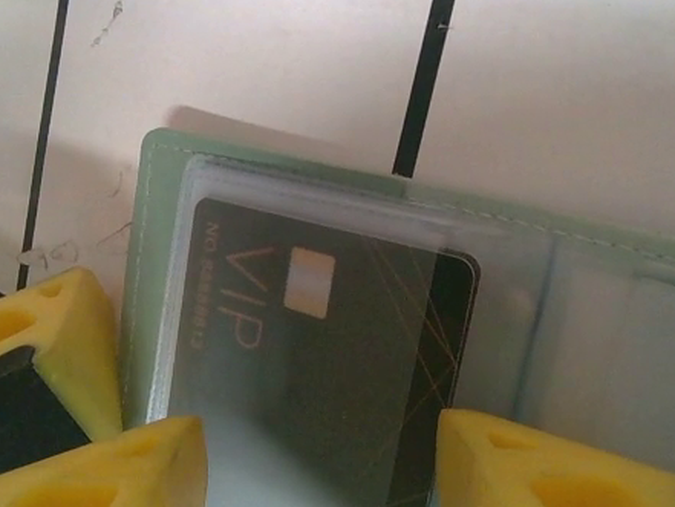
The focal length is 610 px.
What forward distance along the gripper's axis separates the fingertips from the black credit card at pixel (322,337), in millimetres? Reply in plain English.
16 mm ahead.
From the wrist cam's point of view, where is the black credit card at pixel (322,337) relative to the gripper's aim, horizontally and vertically, in millimetres? Reply in plain English.
Move the gripper 1 mm to the right and 8 mm up.
